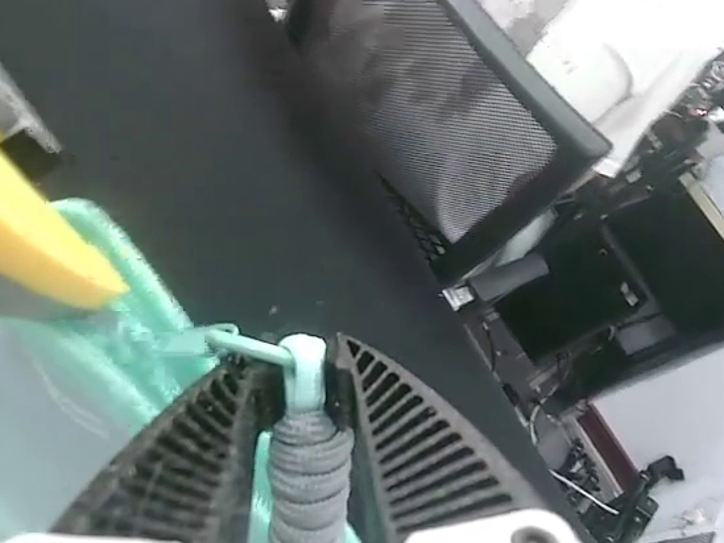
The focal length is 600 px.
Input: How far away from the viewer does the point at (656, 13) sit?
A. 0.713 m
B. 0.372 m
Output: A
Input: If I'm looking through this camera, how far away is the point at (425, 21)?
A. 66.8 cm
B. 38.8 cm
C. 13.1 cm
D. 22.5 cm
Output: A
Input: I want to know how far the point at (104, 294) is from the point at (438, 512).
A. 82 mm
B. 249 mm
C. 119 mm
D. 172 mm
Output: A
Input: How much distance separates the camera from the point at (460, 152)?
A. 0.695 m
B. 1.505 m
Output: A
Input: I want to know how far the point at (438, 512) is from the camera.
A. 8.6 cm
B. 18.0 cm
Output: A
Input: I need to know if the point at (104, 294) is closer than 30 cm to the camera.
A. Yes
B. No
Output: A
